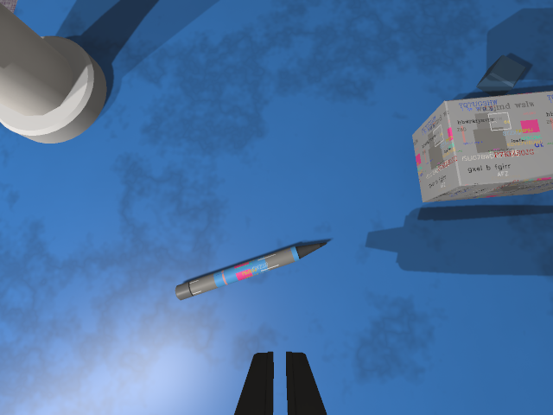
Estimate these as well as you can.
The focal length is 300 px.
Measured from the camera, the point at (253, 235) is 23.6 centimeters away.
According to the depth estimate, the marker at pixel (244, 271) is 22.0 centimeters from the camera.
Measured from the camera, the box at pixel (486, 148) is 18.1 centimeters away.
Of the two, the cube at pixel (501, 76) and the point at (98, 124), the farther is the point at (98, 124).
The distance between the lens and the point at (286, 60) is 25.9 centimeters.
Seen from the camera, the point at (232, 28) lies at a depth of 26.8 centimeters.
